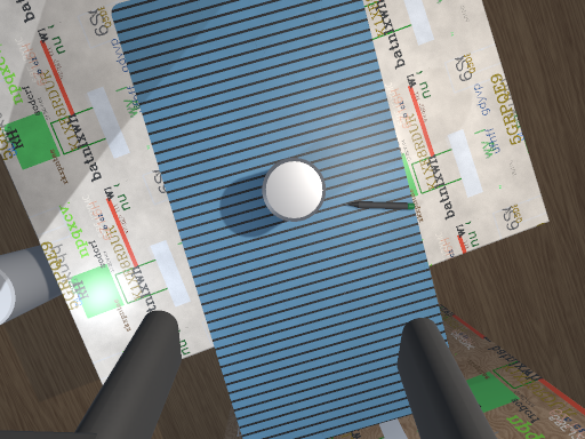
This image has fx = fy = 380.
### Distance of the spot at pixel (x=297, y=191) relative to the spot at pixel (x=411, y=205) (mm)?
196

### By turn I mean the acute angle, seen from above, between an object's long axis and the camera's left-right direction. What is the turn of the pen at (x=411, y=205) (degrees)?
2

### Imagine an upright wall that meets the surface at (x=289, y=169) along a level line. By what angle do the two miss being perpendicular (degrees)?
0

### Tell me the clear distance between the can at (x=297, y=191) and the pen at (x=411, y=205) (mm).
42

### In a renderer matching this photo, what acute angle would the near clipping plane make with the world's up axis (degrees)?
85

